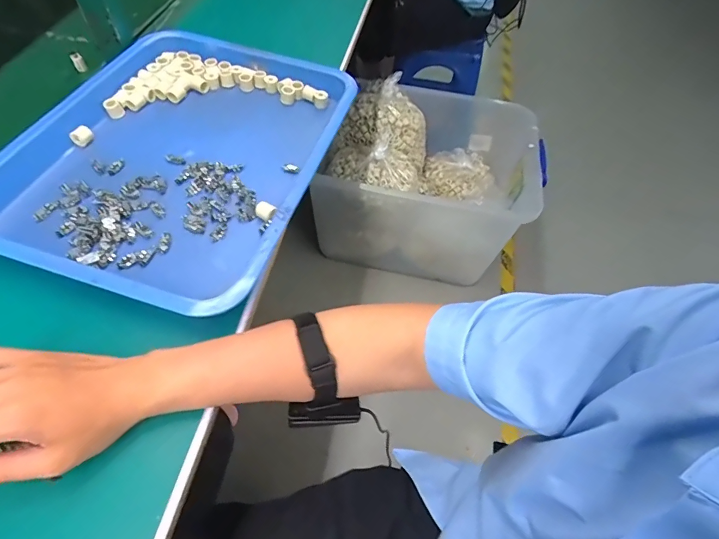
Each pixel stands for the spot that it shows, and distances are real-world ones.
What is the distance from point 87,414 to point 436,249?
1.05 meters

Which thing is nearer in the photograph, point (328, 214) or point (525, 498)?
point (525, 498)

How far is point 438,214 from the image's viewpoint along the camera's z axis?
108.3cm

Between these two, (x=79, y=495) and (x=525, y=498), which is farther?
(x=79, y=495)

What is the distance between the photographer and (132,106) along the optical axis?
578 mm

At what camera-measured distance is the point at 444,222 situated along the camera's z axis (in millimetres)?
1112

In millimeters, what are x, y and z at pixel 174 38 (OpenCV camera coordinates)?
(-282, -351, 627)

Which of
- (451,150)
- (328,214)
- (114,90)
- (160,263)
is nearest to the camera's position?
(160,263)

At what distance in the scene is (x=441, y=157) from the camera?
57.30 inches

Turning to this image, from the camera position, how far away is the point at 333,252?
135.0cm

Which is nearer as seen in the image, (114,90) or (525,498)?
(525,498)

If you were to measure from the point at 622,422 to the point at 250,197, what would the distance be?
1.406 ft

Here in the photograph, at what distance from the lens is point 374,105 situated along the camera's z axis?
1.20 meters

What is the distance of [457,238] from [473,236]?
48 millimetres

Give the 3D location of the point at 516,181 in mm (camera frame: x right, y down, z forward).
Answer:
(471, -265, 1239)

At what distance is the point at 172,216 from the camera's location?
0.47 m

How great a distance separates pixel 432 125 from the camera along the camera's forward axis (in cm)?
144.1

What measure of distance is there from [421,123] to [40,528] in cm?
119.4

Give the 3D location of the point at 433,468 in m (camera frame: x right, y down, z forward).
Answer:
(0.093, 0.250, 0.517)

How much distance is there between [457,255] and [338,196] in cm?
41.7

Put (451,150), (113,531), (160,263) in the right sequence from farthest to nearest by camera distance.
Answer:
(451,150) → (160,263) → (113,531)

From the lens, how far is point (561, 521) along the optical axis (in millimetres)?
268

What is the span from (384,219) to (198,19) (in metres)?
0.63
